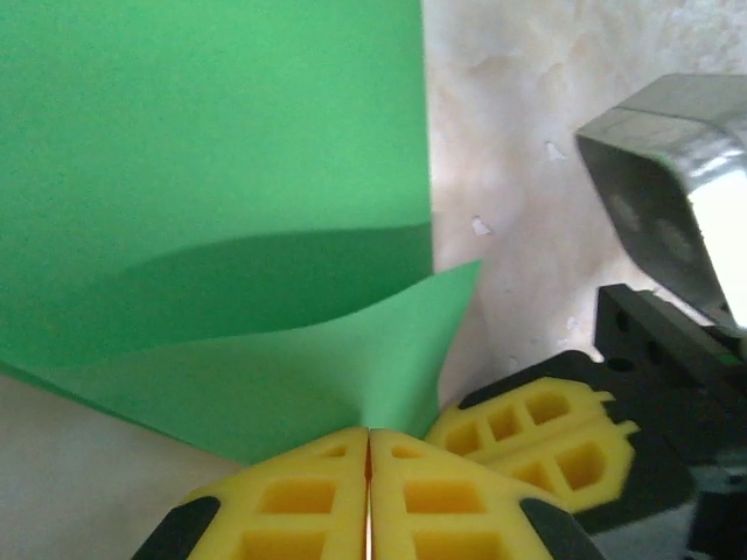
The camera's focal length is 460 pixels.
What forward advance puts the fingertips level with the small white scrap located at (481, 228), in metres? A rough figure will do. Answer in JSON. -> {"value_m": 0.07}
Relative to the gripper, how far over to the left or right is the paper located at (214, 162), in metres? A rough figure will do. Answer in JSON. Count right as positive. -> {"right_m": -0.03}
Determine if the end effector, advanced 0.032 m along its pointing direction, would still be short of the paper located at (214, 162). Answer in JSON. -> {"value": false}
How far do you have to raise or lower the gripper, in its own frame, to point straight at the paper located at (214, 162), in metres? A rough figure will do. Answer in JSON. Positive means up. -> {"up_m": 0.06}
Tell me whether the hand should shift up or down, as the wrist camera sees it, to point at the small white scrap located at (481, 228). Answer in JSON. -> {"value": "up"}
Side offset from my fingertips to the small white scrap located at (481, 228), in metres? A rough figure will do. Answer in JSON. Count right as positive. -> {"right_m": 0.03}
